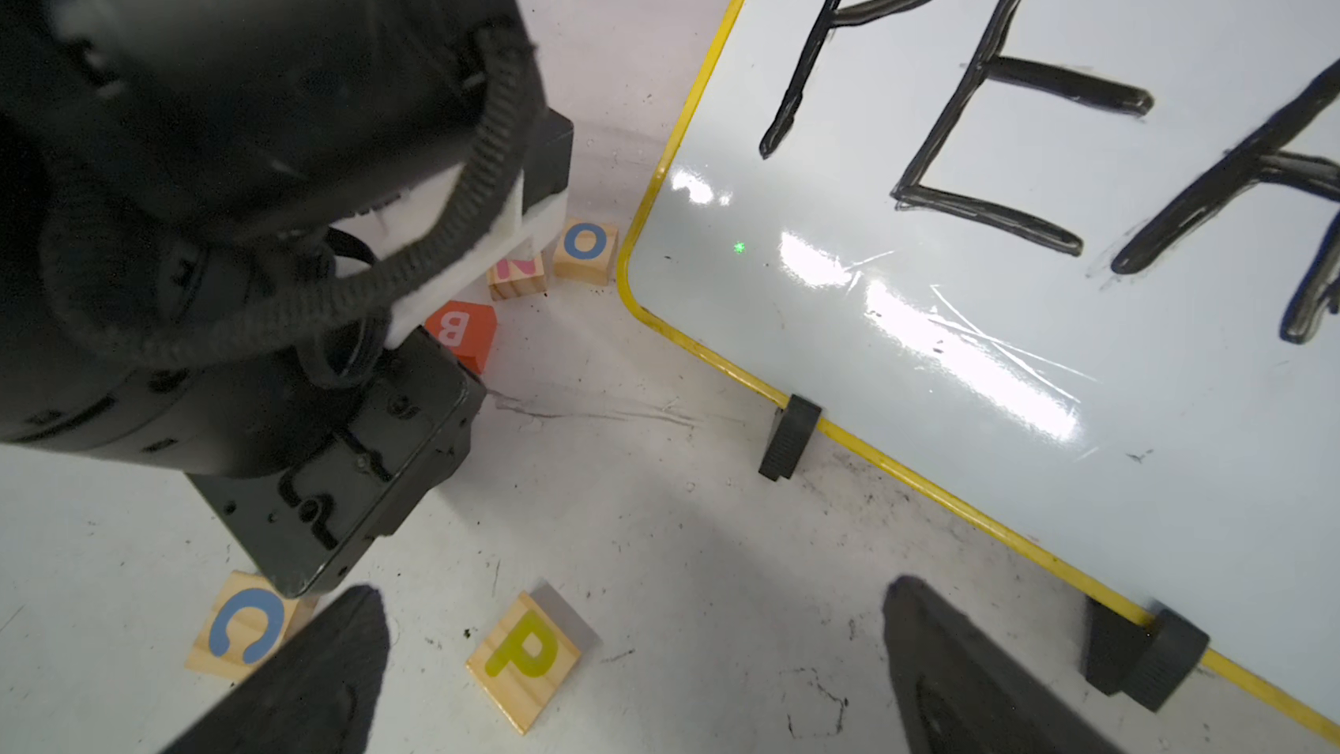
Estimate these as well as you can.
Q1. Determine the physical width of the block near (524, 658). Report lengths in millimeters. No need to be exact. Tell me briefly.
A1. It measures about 30 millimetres.

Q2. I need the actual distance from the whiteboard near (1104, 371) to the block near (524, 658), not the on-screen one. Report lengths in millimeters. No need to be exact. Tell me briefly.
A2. About 231 millimetres.

